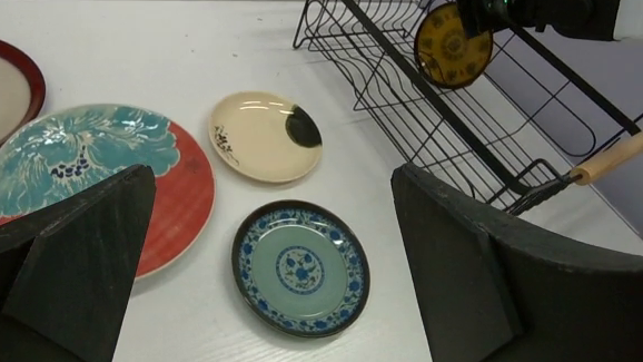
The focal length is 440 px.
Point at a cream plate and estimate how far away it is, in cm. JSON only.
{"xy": [263, 134], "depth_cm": 57.3}
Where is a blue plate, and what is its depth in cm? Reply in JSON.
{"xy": [300, 266], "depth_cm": 46.1}
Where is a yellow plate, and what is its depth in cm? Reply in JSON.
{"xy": [451, 60], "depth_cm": 74.7}
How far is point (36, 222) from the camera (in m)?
0.093
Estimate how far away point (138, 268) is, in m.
0.389
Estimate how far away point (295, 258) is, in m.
0.465
